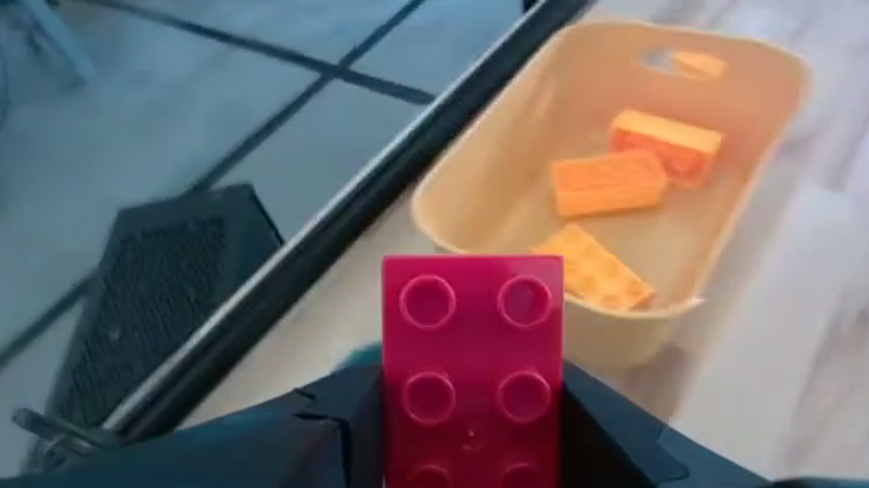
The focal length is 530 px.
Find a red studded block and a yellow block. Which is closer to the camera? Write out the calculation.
Red studded block: pixel (471, 306), depth ≈ 9.0 cm
Yellow block: pixel (685, 143), depth ≈ 32.0 cm
Depths: 9.0 < 32.0
Answer: red studded block
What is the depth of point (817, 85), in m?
0.370
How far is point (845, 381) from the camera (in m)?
0.255
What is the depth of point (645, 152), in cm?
32.8
